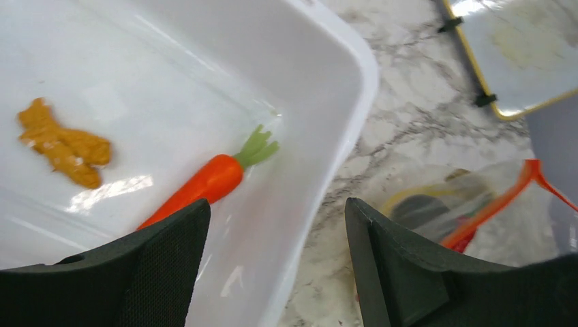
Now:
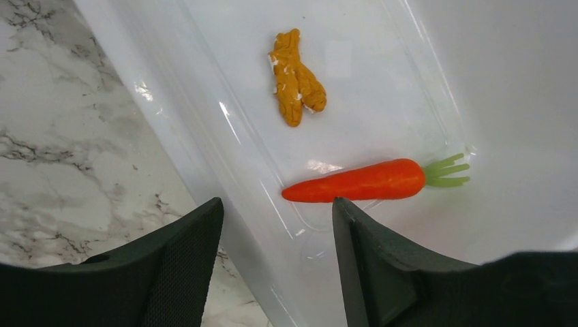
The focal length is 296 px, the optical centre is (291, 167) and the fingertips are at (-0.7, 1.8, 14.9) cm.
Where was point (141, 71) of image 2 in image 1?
out of view
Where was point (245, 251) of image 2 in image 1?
out of view
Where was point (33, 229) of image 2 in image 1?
out of view
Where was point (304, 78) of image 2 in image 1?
[74, 141]
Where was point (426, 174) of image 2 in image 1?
[239, 159]
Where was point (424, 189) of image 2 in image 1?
[249, 170]
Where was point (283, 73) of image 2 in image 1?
[48, 149]
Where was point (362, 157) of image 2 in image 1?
[183, 173]
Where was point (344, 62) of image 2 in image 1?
[112, 102]
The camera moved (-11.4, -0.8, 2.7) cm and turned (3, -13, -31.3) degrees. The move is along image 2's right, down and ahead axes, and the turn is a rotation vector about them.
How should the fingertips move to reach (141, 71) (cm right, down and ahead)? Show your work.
In image 1: out of view, so can't triangulate
Depth ~ 14.3 cm
Right of the camera = (x - centre x) * depth / focal length = (141 - 291) * 14.3 / 296 = -7.2 cm
Down from the camera = (y - centre y) * depth / focal length = (71 - 167) * 14.3 / 296 = -4.6 cm
Offset = (right, down, depth) - fingertips = (-7.2, -4.6, 14.3) - (-0.7, 1.8, 14.9) = (-6.5, -6.4, -0.6) cm
Would closing now pinch that exact spot? no
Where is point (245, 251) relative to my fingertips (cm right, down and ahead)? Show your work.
In image 1: out of view, so can't triangulate
Depth ~ 15.5 cm
Right of the camera = (x - centre x) * depth / focal length = (245 - 291) * 15.5 / 296 = -2.4 cm
Down from the camera = (y - centre y) * depth / focal length = (251 - 167) * 15.5 / 296 = 4.4 cm
Offset = (right, down, depth) - fingertips = (-2.4, 4.4, 15.5) - (-0.7, 1.8, 14.9) = (-1.7, 2.6, 0.6) cm
Would closing now pinch that exact spot? no
